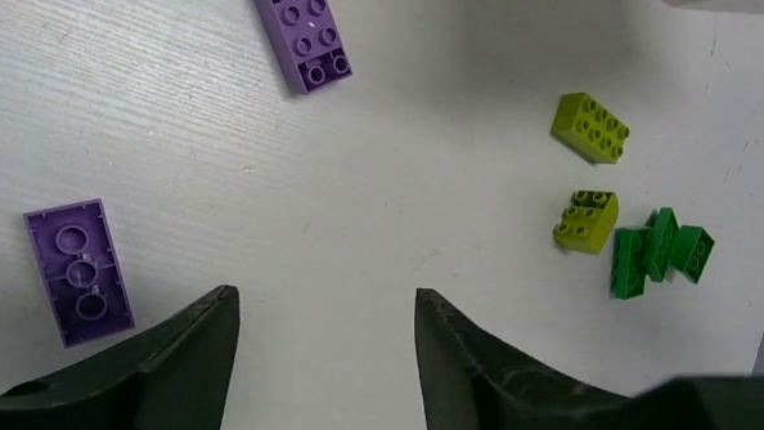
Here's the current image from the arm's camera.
1. For someone behind the camera facing the same way, is the larger yellow-green brick at (588,128) on their left-hand side?
no
2. If this photo were flipped upside down, would the larger yellow-green brick at (588,128) appear above the small yellow-green lego at (585,227)?
no
